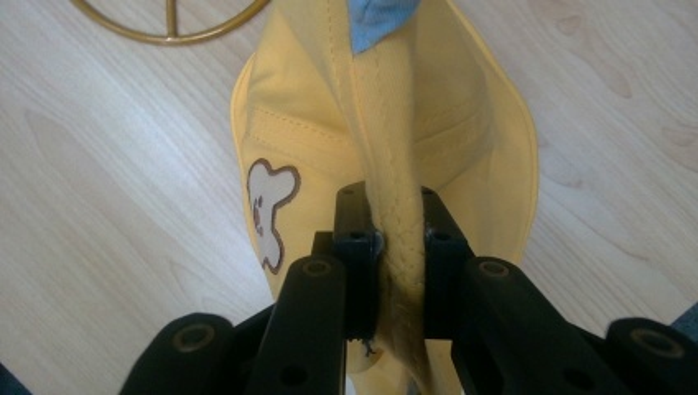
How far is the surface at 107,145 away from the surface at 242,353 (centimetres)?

21.6 centimetres

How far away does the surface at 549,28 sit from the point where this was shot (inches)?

8.5 inches

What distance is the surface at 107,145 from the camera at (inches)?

8.8 inches

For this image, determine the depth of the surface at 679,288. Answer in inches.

9.0 inches

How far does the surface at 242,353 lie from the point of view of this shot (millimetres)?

62 millimetres

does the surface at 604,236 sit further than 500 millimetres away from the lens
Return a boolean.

false

